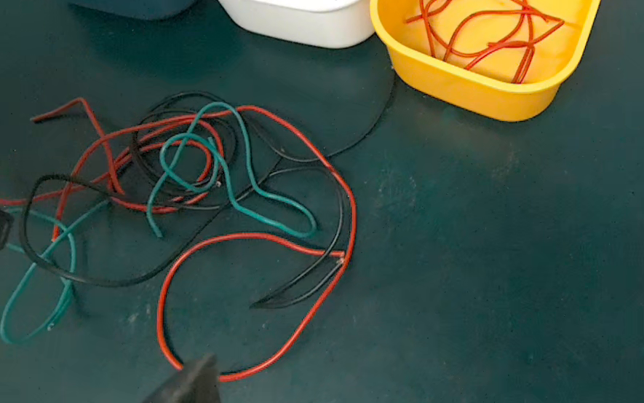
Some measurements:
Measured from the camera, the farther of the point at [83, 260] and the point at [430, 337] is the point at [83, 260].
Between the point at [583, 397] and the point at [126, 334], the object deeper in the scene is the point at [126, 334].
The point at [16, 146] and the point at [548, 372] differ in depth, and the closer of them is the point at [548, 372].
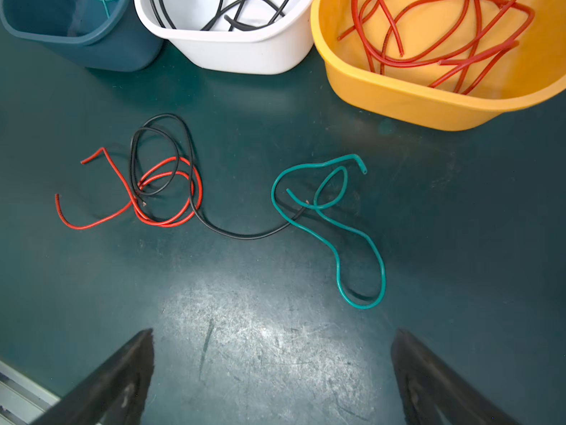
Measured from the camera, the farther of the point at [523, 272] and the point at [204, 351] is the point at [204, 351].
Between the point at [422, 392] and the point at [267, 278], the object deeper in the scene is the point at [267, 278].
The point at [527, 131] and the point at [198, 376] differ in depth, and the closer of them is the point at [527, 131].
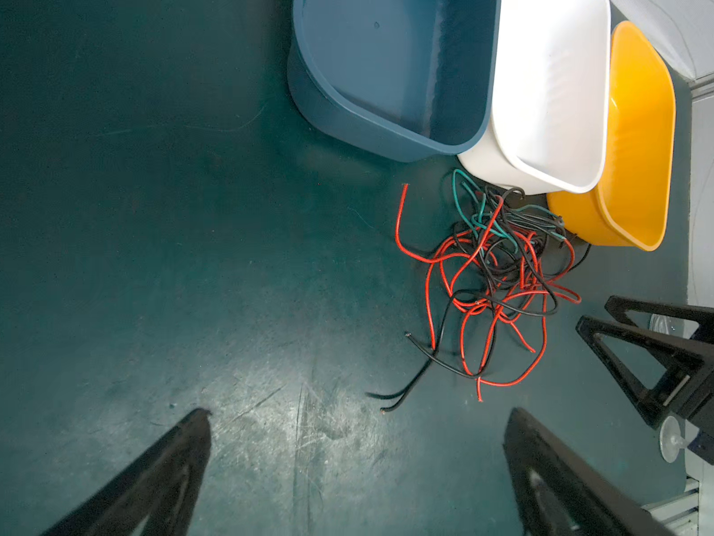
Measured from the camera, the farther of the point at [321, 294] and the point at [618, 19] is the point at [618, 19].
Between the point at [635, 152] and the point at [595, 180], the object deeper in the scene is the point at [635, 152].
